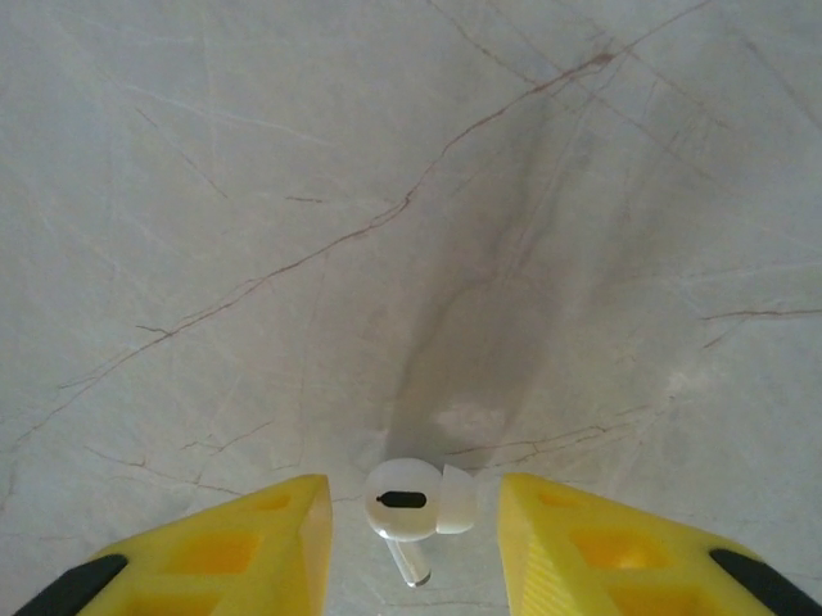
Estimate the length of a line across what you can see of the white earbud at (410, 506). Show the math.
Actual span ≈ 1.8 cm
Endpoints: (370, 474), (443, 533)
Span in the image = √((443 - 370)² + (533 - 474)²) = 94 px
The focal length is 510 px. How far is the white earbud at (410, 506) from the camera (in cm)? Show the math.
Depth = focal length × actual span / span in the image = 510 × 1.8 / 94 = 9.8 cm
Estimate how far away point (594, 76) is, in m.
0.074
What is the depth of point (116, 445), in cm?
12.3
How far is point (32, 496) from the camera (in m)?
0.138
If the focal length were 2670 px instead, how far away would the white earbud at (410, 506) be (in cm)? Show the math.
Depth = focal length × actual span / span in the image = 2670 × 1.8 / 94 = 51.1 cm
